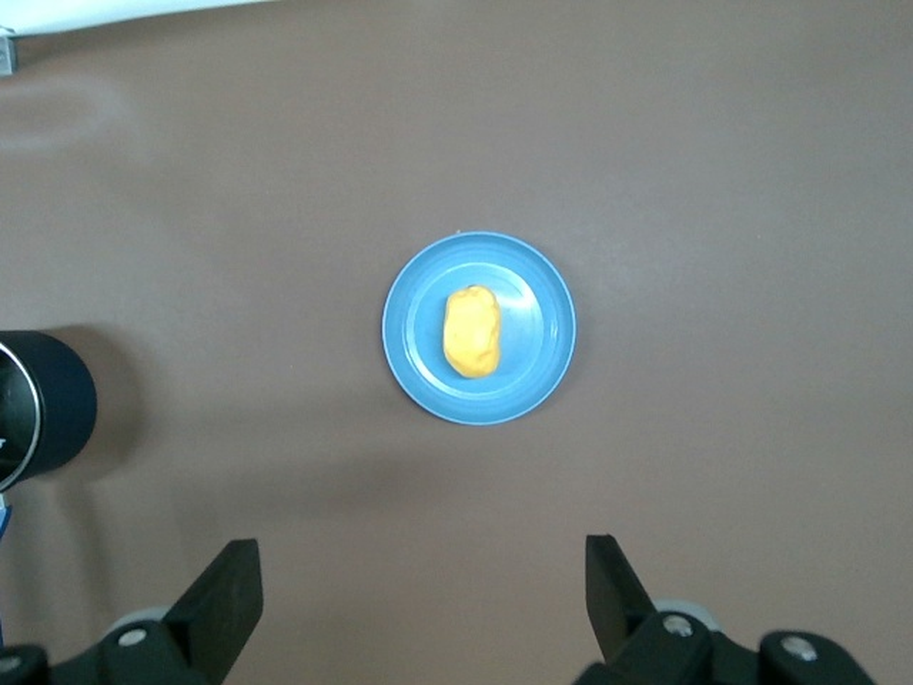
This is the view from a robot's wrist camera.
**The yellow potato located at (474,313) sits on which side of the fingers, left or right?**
right

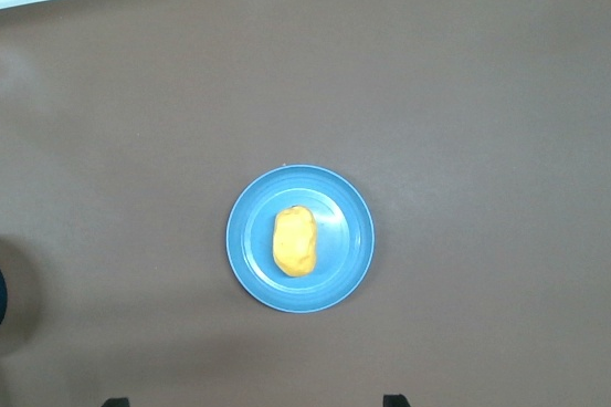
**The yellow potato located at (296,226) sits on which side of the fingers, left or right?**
right

